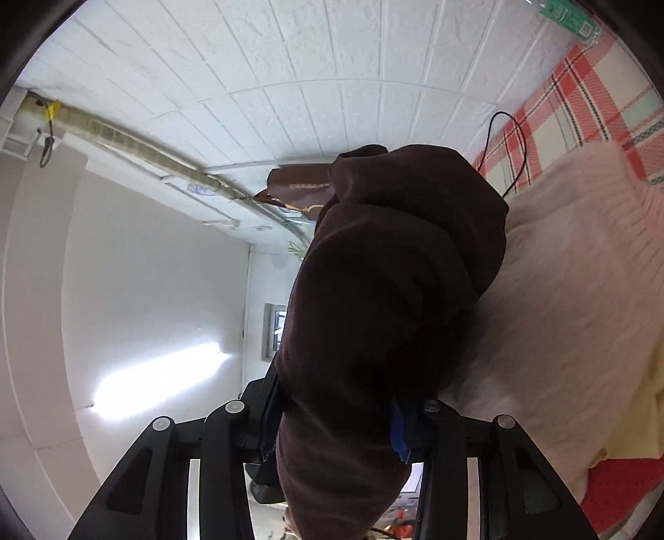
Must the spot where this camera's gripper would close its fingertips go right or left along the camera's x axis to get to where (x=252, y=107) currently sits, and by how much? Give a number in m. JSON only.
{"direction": "left", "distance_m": 0.174}

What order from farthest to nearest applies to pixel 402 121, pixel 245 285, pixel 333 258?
pixel 245 285 > pixel 402 121 > pixel 333 258

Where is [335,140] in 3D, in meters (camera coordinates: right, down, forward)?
(0.011, -0.376, 0.566)

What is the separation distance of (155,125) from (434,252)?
75.4cm

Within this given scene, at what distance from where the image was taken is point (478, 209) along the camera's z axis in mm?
77

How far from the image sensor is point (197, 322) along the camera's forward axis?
5.459 feet

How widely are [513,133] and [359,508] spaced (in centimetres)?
57.9

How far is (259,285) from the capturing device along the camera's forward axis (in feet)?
7.833

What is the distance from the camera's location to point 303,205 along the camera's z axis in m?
0.826

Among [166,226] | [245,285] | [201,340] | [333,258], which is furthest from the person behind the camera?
[245,285]

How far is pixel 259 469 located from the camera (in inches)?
8.31

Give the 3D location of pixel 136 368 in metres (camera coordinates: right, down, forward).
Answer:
(-1.046, 0.419, 1.035)

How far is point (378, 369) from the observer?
8.3 cm

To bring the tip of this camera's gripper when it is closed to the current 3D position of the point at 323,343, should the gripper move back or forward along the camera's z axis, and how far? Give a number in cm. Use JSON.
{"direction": "back", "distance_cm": 5.2}

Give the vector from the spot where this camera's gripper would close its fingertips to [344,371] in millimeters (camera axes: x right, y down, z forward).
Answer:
(3, -11, -52)

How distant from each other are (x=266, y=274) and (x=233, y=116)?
77.19 inches

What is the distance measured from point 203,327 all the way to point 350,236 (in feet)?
6.397

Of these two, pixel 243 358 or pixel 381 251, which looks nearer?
pixel 381 251

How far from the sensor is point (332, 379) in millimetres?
78

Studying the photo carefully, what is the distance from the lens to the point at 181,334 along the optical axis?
1475mm

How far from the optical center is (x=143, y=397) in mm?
1059

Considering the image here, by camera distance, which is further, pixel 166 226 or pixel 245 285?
pixel 245 285

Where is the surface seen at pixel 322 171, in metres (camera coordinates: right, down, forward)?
(-0.027, -0.345, 0.693)

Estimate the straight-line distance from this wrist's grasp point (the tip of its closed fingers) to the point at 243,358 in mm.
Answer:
2581

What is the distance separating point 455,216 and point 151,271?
1.516m

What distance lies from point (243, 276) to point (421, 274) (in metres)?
2.412

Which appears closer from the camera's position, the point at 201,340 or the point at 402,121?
the point at 402,121
